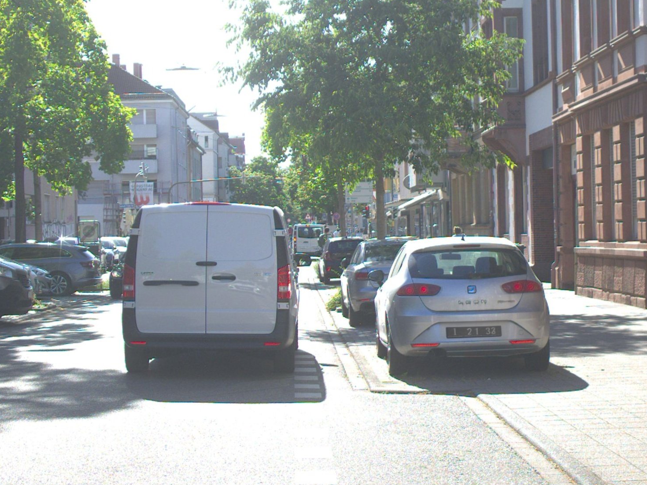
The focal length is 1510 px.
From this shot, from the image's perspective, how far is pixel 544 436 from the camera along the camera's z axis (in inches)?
441

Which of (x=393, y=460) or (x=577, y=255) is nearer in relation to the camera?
(x=393, y=460)

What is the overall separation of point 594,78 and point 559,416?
2150 cm

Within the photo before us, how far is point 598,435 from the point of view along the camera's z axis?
36.4 ft

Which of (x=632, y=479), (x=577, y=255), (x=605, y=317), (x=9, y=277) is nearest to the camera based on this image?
(x=632, y=479)

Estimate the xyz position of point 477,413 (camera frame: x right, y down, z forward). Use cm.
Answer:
(132, 146, 1293)

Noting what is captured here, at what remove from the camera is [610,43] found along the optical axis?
31.1m

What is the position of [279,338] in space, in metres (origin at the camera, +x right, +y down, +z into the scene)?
(-0.46, 0.99, 15.60)

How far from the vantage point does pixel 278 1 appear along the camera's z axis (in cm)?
3156

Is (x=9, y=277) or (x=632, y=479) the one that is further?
(x=9, y=277)

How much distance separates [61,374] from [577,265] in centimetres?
2123

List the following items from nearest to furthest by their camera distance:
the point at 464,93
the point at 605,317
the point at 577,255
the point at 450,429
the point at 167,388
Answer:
the point at 450,429, the point at 167,388, the point at 605,317, the point at 464,93, the point at 577,255

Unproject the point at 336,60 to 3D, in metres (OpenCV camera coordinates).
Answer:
(0.27, -3.60, 29.93)

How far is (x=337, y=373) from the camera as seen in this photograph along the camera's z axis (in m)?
16.8

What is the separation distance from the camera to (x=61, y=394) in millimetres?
14330

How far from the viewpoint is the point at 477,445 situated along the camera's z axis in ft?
35.6

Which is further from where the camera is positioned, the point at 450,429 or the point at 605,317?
the point at 605,317

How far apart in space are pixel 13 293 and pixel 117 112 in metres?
19.2

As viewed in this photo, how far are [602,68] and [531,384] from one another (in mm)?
17673

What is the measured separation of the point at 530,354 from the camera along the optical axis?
15.7 meters

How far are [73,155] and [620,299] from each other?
21.6 metres

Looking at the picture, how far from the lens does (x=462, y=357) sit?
616 inches

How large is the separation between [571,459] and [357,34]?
67.9 feet
